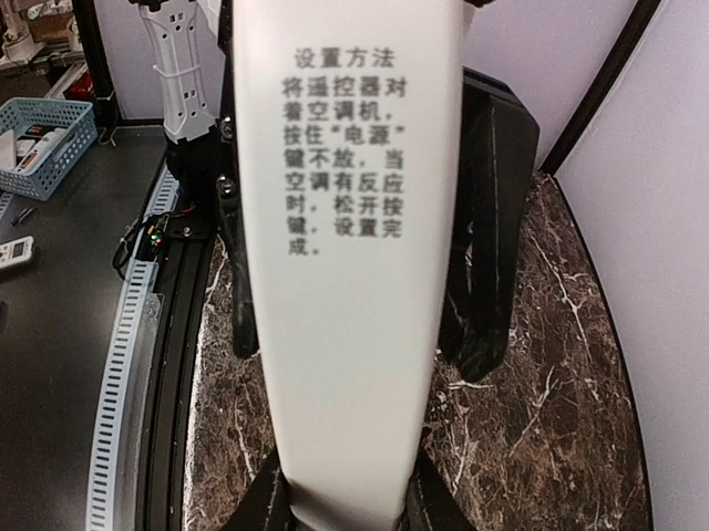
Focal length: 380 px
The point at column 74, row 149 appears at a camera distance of 58.6 centimetres.
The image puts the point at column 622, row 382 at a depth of 52.3 centimetres.
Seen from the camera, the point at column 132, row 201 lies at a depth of 57.6 centimetres.
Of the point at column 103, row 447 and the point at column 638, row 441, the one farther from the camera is the point at column 638, row 441.
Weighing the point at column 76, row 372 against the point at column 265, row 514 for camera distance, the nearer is the point at column 265, row 514.
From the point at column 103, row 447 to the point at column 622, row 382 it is 80.4 centimetres.
